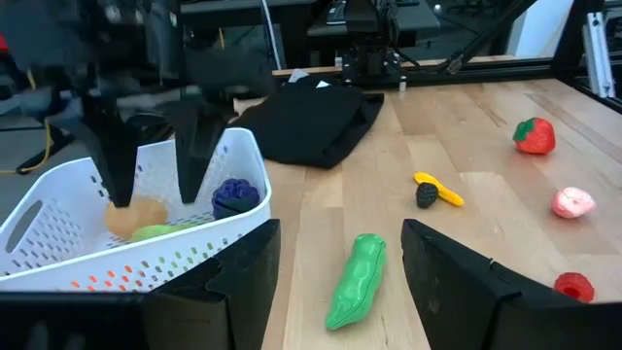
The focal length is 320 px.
1. Please state where the green pod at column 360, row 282 is relative to the camera as three numbers (x, y, z) in inches, using axes x right, y down, z forward.
(1.3, 3.0, 9.1)
2. The camera defines the axes x right, y down, z forward. What's the position of the raspberry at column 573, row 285 relative to it in inches?
(7.4, 3.1, 8.9)
